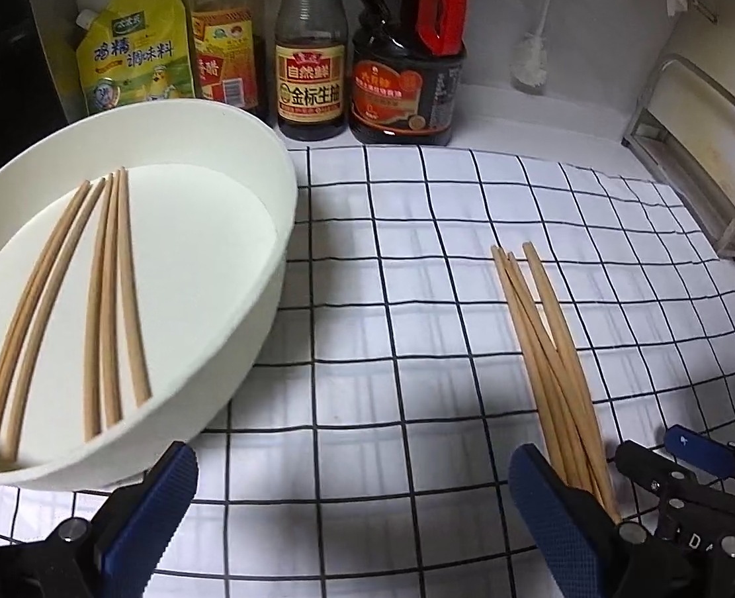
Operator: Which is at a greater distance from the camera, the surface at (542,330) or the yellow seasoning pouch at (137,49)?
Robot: The yellow seasoning pouch at (137,49).
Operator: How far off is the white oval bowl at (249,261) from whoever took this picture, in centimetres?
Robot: ~23.9 centimetres.
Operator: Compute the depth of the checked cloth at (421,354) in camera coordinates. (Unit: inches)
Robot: ~9.3 inches.
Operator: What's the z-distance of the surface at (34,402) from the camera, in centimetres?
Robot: ~16.8 centimetres.
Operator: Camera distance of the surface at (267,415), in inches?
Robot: ~8.1 inches.
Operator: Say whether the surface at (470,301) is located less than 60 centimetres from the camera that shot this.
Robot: Yes.
